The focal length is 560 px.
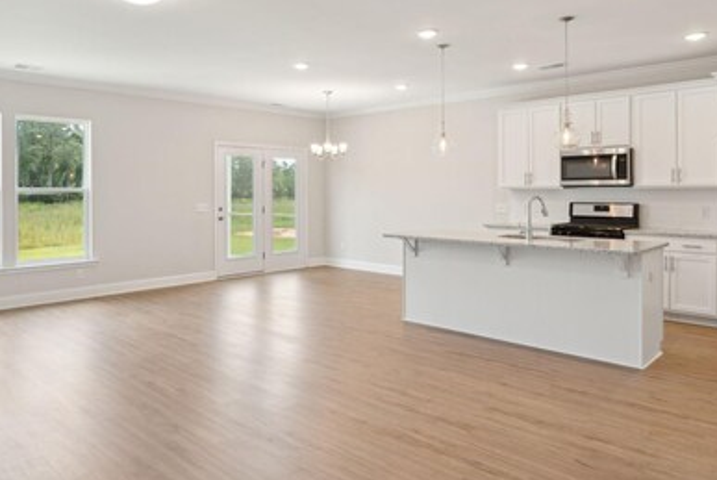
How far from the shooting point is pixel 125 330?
5.34 meters

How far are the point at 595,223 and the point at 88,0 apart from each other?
5769 millimetres

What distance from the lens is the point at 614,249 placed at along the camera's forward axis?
4.24m

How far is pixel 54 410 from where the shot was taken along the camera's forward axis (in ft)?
11.2

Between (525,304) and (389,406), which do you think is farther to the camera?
(525,304)

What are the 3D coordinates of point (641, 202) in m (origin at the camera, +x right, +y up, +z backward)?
(3.16, 0.44, -6.61)

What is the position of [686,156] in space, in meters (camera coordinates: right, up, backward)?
(3.33, 0.87, -6.02)

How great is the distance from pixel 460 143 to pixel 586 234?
10.3 feet

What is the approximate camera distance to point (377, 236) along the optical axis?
9374 millimetres

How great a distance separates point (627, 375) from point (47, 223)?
6.25 meters

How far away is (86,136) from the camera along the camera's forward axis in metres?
6.81

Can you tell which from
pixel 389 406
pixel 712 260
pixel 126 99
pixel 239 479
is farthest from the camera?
pixel 126 99

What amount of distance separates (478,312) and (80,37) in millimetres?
4393

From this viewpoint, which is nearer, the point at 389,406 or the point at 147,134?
the point at 389,406

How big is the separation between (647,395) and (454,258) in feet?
6.44

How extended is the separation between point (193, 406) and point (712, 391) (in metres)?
3.42

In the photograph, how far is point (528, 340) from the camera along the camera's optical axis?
197 inches

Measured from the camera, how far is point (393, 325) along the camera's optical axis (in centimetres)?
574

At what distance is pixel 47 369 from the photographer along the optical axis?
4.16m

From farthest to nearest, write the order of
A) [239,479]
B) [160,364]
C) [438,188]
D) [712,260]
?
[438,188] > [712,260] > [160,364] > [239,479]

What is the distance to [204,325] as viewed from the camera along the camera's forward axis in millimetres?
5617

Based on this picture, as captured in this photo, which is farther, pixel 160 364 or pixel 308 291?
pixel 308 291

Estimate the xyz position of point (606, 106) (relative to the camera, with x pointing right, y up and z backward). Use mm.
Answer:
(2744, 1506, -6444)
